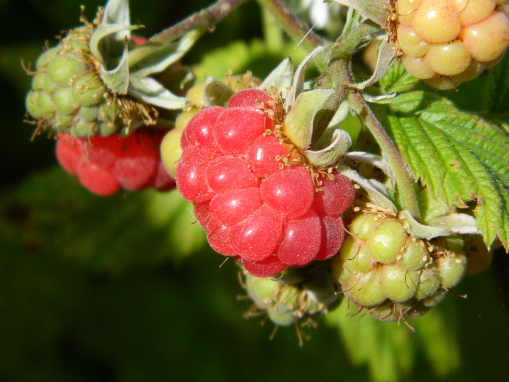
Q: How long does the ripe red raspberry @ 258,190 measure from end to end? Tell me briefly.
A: I'd guess 1.9 centimetres.
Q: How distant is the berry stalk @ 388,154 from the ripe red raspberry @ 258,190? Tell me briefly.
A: Somewhere around 1.4 centimetres.
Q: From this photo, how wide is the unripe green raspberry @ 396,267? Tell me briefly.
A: The unripe green raspberry @ 396,267: about 1.4 centimetres.
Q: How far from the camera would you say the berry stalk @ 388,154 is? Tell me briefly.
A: About 7.4 centimetres from the camera.
